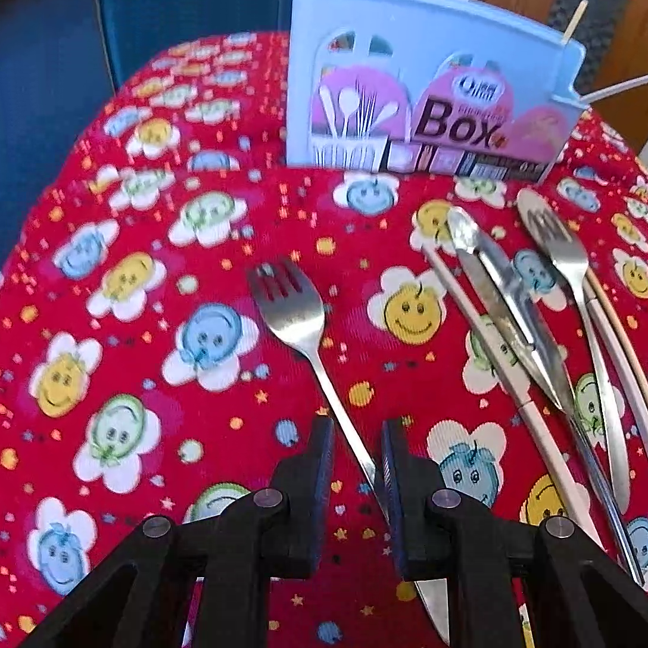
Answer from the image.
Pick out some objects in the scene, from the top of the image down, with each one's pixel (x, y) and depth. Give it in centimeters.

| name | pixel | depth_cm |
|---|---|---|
| silver metal fork | [566, 252] | 17.1 |
| silver table knife | [505, 297] | 16.0 |
| silver metal fork | [289, 304] | 14.5 |

